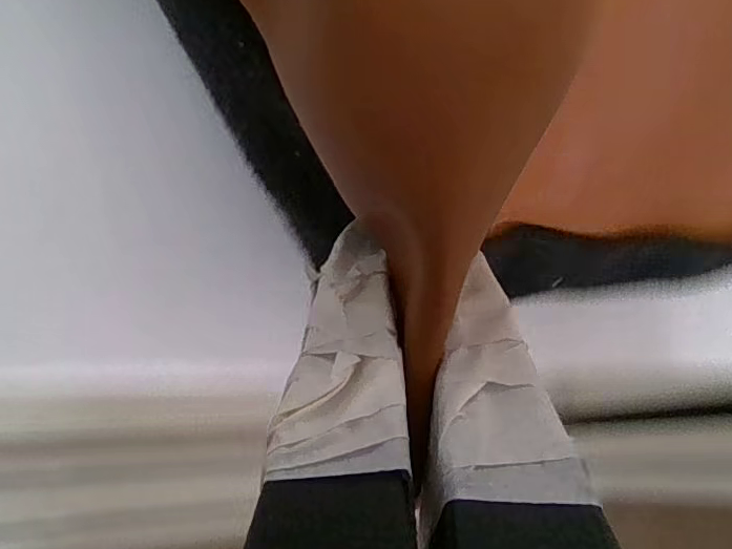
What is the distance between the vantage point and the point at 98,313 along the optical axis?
17.0cm

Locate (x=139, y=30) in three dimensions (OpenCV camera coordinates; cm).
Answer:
(-6.4, -6.9, 19.2)

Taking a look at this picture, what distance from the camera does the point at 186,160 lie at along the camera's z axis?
7.55 inches

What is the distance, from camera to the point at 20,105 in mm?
173

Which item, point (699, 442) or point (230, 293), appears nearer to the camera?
point (230, 293)

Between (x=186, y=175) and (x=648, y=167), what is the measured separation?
133mm

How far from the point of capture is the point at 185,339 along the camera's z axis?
0.590 feet

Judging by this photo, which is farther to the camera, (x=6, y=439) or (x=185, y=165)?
(x=6, y=439)

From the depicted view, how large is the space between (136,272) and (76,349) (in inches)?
0.98

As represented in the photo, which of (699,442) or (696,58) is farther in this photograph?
(699,442)

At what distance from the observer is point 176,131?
7.58 inches

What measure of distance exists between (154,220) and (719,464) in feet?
1.995

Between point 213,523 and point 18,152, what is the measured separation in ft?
1.587

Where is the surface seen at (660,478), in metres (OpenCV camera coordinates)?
(0.285, 0.198, 0.678)

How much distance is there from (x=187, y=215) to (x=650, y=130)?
0.132 metres

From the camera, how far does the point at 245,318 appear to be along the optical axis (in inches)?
7.47

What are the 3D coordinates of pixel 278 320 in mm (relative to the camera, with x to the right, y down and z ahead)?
(-25, 13, 194)

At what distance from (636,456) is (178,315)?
25.22 inches

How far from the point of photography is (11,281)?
6.38 inches

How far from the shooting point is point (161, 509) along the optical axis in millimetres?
566

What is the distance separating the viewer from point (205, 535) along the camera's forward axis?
57.9 cm
